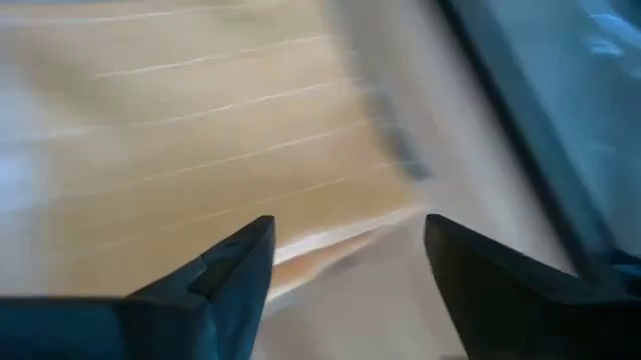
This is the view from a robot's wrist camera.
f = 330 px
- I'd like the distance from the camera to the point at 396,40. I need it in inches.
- around 12.1 in
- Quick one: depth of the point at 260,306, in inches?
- around 3.6 in
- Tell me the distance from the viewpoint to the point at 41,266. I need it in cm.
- around 17.1 cm
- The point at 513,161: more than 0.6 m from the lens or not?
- no
